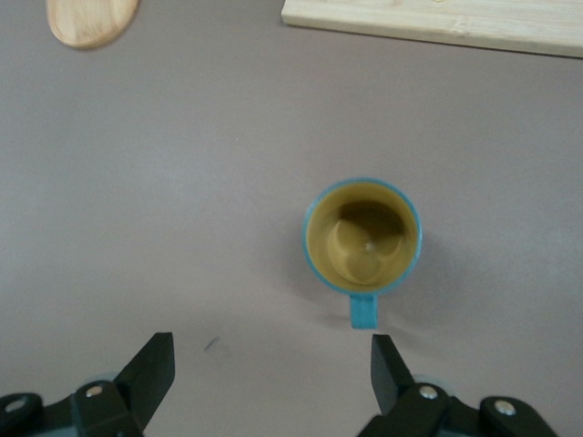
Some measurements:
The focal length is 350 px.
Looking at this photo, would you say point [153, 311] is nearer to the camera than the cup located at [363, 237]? No
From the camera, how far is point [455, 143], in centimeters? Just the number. 33.5
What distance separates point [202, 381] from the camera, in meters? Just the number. 0.354
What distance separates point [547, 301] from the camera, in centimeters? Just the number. 29.5
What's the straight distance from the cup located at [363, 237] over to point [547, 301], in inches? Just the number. 6.4
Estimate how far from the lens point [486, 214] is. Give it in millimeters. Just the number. 318
